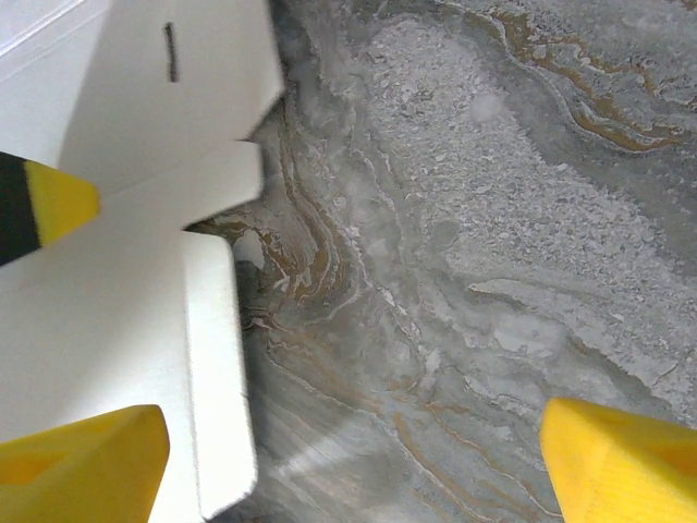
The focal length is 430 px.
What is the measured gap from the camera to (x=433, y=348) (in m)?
0.17

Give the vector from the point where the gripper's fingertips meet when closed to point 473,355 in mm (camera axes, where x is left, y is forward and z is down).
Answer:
(-47, 72, 1)

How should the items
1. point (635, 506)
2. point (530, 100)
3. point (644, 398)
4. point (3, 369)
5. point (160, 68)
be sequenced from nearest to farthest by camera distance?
1. point (635, 506)
2. point (644, 398)
3. point (530, 100)
4. point (160, 68)
5. point (3, 369)

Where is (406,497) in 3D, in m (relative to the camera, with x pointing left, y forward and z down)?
(-0.023, 0.169, 0.094)

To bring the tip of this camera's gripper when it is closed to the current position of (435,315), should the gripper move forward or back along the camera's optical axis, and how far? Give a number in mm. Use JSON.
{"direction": "forward", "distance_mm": 80}

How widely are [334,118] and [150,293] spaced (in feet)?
0.46

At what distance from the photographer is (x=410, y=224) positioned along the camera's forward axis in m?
0.18

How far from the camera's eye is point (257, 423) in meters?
0.20

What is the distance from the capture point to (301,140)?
8.19 inches

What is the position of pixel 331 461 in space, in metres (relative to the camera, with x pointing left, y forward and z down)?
(0.008, 0.184, 0.086)

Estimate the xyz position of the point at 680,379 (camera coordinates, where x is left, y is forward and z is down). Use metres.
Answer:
(-0.109, 0.139, 0.039)

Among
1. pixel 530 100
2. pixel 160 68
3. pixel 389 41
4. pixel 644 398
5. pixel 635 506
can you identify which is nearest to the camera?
pixel 635 506

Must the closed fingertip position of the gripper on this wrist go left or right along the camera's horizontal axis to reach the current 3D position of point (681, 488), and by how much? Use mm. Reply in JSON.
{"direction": "right", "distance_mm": 44}

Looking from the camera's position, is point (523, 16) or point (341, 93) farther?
point (341, 93)

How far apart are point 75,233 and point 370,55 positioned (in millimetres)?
212

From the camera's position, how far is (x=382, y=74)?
0.19 meters

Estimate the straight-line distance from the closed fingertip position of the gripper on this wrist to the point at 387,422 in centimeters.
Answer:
8.9

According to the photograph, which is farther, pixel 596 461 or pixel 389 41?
pixel 389 41

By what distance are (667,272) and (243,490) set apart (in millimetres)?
185

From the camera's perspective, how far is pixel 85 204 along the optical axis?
0.20 m

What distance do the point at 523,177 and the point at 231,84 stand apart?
6.30 inches

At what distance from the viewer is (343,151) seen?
198 mm

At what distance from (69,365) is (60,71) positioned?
20.2 centimetres

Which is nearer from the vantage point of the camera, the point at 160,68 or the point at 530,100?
the point at 530,100

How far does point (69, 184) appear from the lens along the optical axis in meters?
0.19

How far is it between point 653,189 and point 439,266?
80 millimetres

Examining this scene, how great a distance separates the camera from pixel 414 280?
0.18 metres
